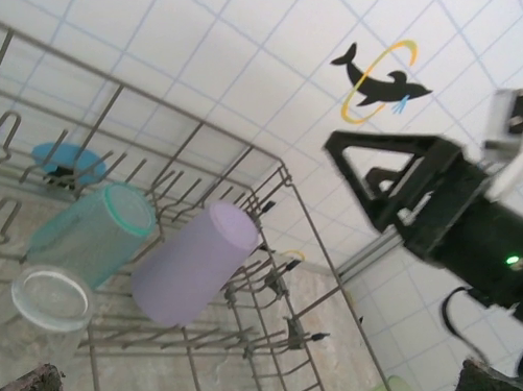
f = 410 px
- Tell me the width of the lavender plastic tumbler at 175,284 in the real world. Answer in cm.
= 6.9
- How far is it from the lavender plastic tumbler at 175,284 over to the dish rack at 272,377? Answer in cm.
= 23.9
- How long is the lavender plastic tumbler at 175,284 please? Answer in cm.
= 14.6
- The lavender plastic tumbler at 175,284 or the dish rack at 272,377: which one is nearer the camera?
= lavender plastic tumbler
